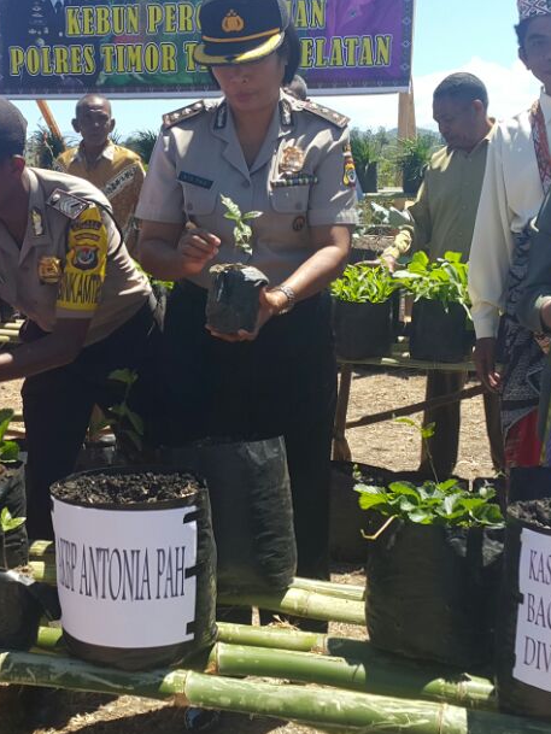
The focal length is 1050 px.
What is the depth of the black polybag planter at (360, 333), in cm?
450.4
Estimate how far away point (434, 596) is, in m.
2.035
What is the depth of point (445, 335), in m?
4.344
